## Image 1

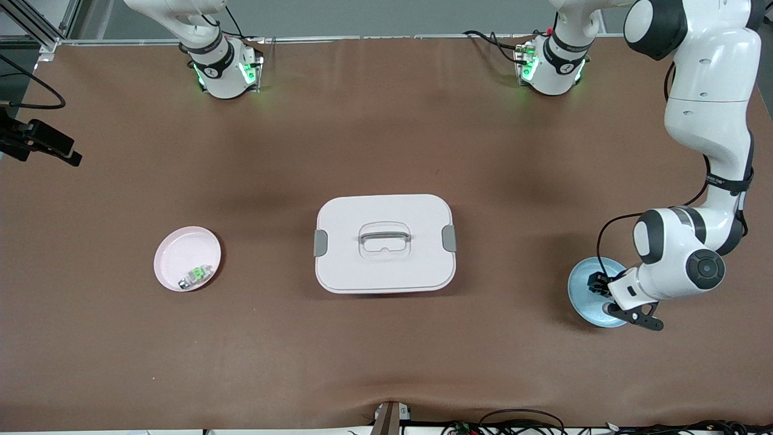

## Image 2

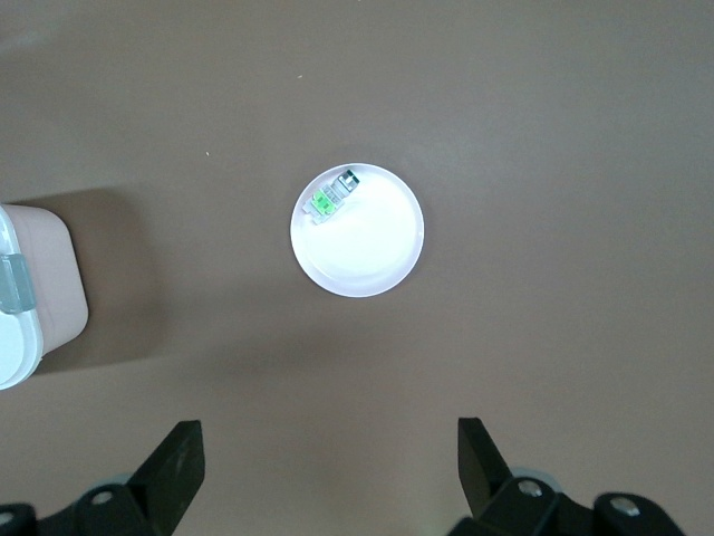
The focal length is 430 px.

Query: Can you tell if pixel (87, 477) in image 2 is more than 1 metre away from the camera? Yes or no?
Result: no
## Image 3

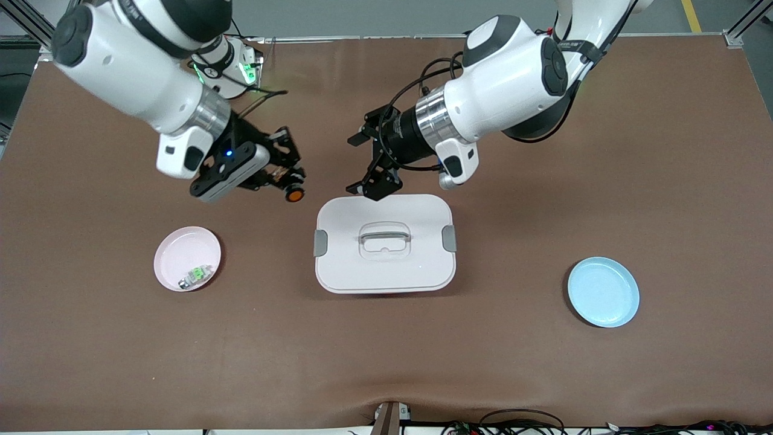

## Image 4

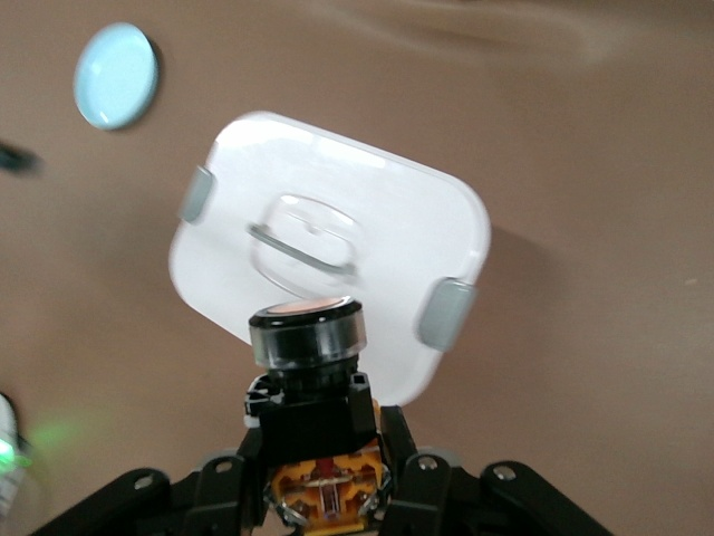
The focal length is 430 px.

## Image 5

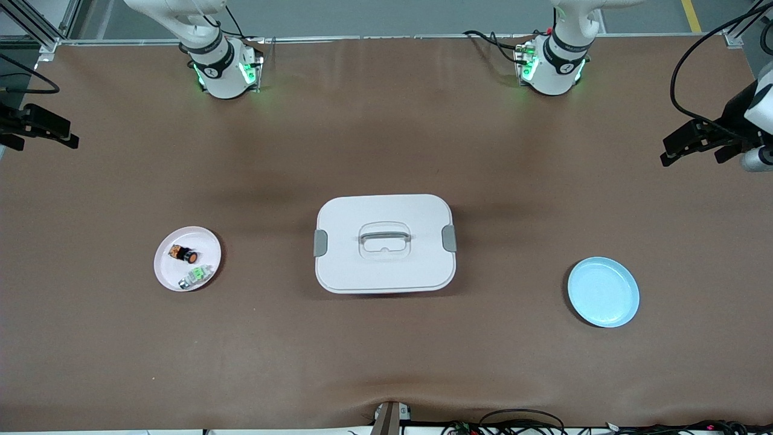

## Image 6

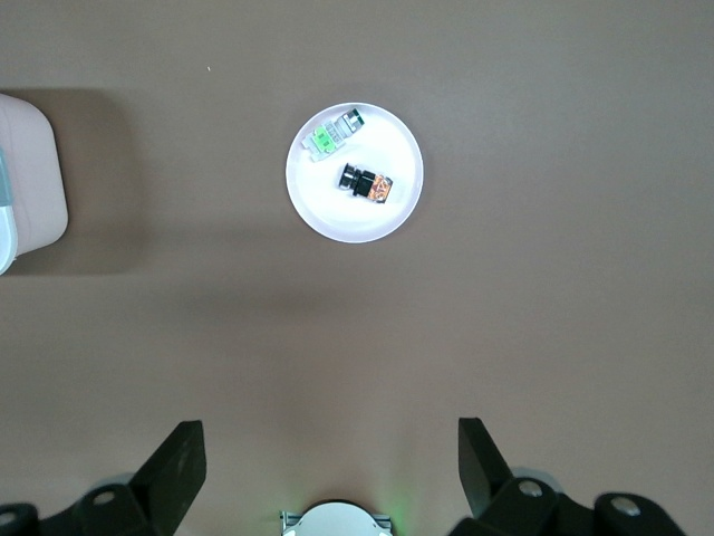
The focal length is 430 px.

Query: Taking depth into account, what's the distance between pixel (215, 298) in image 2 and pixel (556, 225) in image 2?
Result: About 0.499 metres, straight-line.
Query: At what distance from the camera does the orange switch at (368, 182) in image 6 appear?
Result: Estimated at 0.573 metres.
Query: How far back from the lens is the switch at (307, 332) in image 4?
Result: I'd say 0.122 metres.
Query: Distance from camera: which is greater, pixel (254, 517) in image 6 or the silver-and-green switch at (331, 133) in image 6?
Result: Looks like pixel (254, 517) in image 6.
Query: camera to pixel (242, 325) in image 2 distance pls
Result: Estimated at 0.636 metres.
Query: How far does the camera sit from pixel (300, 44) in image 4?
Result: It's 0.648 metres away.
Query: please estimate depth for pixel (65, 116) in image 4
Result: About 0.822 metres.
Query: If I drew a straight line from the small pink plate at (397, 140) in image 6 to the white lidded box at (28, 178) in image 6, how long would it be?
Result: ~0.459 metres
